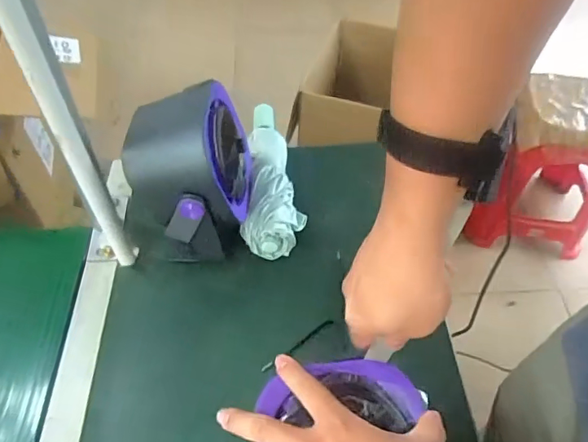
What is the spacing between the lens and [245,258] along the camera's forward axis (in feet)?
2.013

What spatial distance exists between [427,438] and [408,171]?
200mm

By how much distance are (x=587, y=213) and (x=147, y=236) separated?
146.7 centimetres

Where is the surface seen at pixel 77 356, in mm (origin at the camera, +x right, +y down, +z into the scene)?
(-243, 153, 544)

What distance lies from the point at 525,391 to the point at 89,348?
56.3 centimetres

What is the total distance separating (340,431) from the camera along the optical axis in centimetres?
33.9

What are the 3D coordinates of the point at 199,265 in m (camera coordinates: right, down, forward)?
(-0.119, 0.056, 0.607)

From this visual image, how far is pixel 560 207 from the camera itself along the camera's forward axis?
1.958m

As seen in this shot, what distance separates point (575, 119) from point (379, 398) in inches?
52.16

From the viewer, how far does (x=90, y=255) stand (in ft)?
2.039

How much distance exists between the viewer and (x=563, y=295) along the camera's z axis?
158.2 cm

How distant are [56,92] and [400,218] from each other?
1.032 ft

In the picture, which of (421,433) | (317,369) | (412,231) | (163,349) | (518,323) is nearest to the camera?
(412,231)

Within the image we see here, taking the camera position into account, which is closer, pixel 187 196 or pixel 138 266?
pixel 187 196

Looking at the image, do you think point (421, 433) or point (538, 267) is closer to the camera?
point (421, 433)

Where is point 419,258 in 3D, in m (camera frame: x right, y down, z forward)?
(0.076, 0.022, 0.291)

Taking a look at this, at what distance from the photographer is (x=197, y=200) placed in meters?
0.511

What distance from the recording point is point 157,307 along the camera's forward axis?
592 millimetres

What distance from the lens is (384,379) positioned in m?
0.415

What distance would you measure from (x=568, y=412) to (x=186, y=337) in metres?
0.423

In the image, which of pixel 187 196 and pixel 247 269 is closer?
pixel 187 196

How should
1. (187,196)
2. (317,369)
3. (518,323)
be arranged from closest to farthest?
1. (317,369)
2. (187,196)
3. (518,323)

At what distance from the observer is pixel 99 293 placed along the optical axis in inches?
22.99
